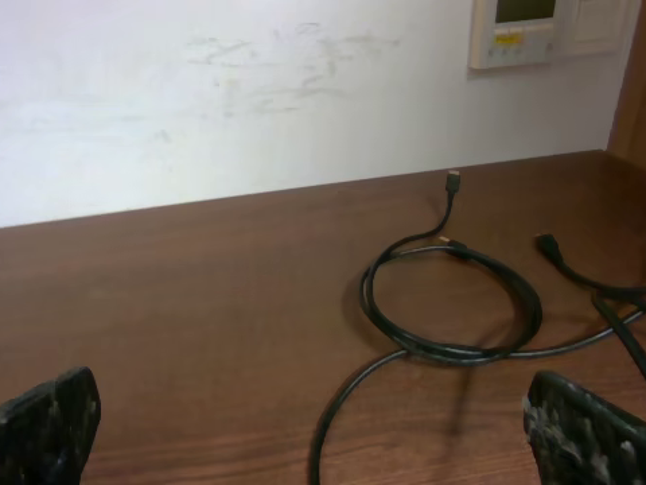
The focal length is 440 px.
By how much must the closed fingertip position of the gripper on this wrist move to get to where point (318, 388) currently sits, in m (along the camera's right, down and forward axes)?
(-0.001, 0.070, 0.219)

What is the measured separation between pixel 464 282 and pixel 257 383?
214 mm

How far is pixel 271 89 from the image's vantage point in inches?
21.92

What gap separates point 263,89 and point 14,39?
11.22 inches

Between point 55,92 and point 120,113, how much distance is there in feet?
0.246

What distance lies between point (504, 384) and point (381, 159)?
0.393m

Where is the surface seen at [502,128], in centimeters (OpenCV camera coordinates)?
(26.2, -16.6, 64.2)

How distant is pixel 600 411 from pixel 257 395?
267 millimetres

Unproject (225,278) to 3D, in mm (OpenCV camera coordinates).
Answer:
(-99, 36, 441)

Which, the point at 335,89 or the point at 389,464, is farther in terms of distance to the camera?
the point at 335,89

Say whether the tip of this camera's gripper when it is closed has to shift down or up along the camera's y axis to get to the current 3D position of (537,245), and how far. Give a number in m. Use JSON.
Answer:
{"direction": "up", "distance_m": 0.031}

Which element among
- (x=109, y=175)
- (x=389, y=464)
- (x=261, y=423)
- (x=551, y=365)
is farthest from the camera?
(x=109, y=175)

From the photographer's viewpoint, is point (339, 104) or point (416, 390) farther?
point (339, 104)

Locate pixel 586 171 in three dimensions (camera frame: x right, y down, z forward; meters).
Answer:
(0.369, -0.099, 0.618)

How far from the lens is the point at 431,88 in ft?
1.946

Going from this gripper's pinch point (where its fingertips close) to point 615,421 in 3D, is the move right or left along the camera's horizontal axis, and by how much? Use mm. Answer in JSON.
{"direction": "right", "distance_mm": 49}

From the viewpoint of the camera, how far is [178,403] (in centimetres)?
30.9

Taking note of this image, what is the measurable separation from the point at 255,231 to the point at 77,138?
26.0 cm

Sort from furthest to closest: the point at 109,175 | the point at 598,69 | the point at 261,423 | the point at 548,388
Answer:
the point at 598,69, the point at 109,175, the point at 261,423, the point at 548,388

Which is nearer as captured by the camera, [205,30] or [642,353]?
[642,353]

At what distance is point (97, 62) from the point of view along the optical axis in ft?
1.661

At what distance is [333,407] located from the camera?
0.973 feet

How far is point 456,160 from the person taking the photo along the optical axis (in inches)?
25.76

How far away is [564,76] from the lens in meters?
0.619

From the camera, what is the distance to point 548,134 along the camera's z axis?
0.659 metres

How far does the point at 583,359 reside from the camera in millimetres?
323

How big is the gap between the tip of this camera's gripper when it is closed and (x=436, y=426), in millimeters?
218
